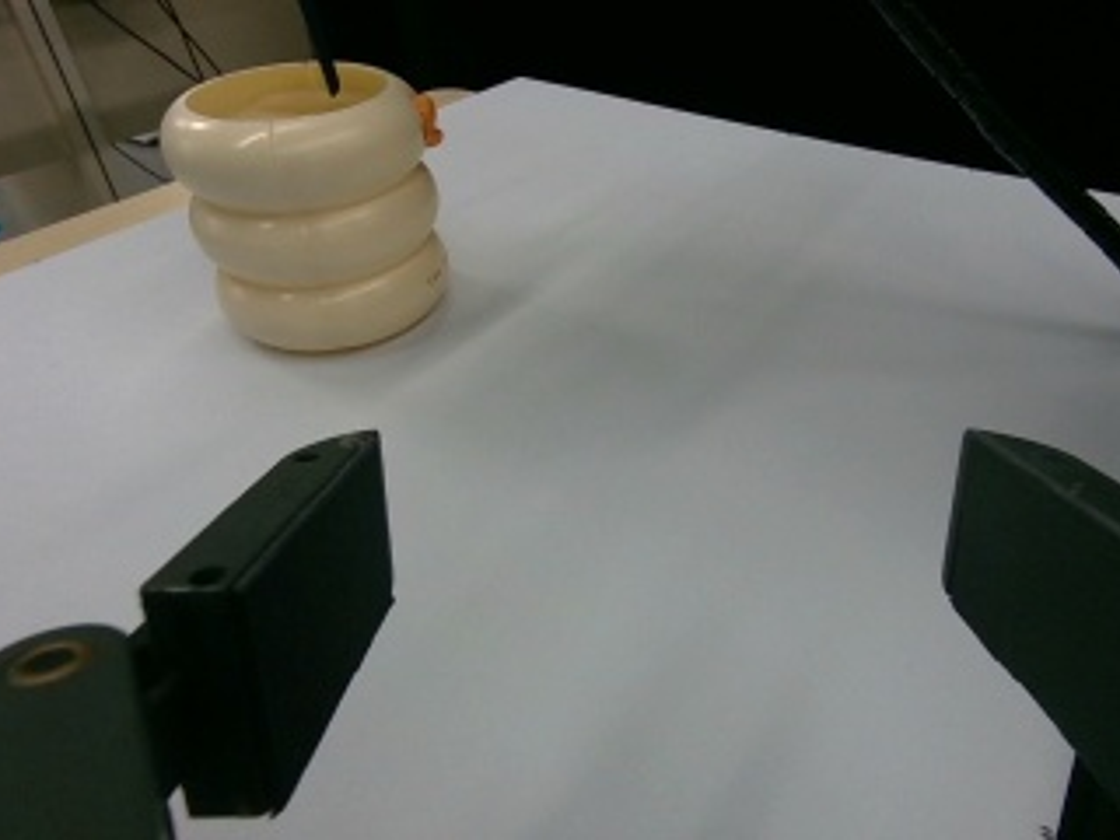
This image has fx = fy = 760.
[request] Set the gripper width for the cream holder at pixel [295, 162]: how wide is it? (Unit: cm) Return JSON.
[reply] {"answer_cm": 9.7}
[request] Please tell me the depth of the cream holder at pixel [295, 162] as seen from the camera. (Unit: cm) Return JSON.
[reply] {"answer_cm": 27.6}
